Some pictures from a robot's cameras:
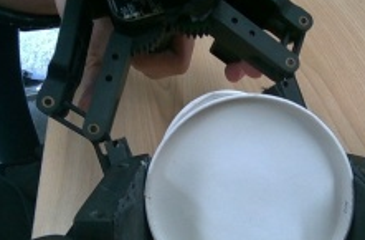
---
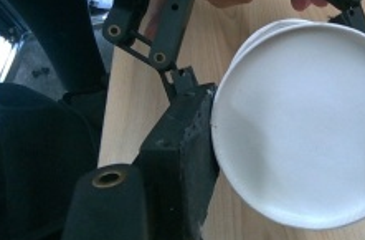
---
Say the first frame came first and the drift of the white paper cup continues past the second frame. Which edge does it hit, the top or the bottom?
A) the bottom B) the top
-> B
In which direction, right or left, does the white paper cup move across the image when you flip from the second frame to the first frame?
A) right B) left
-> B
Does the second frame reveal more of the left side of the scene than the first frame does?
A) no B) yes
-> B
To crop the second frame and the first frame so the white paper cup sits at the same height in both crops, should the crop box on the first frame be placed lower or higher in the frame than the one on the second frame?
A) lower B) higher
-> A
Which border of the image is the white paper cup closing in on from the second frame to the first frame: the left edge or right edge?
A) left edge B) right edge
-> A
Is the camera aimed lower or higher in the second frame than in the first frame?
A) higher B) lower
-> B
